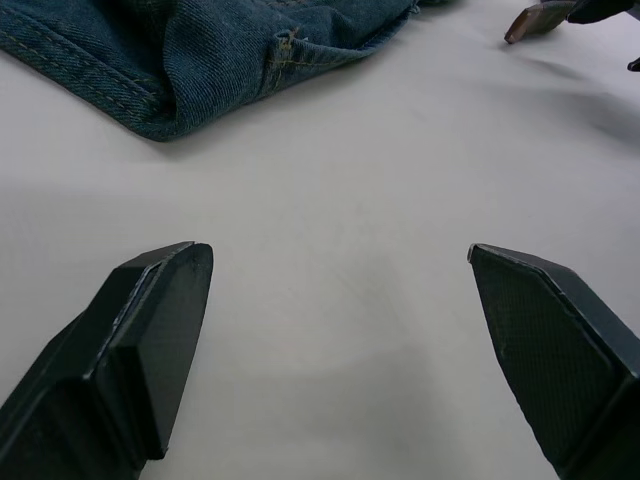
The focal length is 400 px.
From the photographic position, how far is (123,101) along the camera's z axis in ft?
0.462

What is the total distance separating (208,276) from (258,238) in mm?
37

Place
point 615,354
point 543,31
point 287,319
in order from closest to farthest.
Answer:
point 615,354 → point 287,319 → point 543,31

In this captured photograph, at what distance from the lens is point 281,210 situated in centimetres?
14.2

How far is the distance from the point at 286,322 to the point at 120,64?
0.114 m

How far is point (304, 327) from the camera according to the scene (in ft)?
0.386

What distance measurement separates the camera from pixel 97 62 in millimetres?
144

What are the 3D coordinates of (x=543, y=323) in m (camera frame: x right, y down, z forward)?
(0.040, 0.015, 0.070)

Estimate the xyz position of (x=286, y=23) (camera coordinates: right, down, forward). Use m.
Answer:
(-0.015, -0.095, 0.173)

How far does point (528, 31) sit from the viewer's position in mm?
342

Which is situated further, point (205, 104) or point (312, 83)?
point (312, 83)

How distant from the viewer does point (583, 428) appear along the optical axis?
0.198 feet

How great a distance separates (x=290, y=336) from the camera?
0.375 feet

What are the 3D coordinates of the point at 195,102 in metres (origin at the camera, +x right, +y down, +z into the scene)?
(-0.044, -0.048, 0.138)

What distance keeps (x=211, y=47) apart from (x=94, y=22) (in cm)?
5.3

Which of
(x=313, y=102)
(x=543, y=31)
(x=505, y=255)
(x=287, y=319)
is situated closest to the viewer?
(x=505, y=255)

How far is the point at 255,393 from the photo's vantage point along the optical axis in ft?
0.330

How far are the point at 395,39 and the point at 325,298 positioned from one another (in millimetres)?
216

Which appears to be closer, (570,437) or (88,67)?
(570,437)

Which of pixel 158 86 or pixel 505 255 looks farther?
pixel 158 86

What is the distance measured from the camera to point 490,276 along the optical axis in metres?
0.092

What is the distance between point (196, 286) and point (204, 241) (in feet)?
0.119
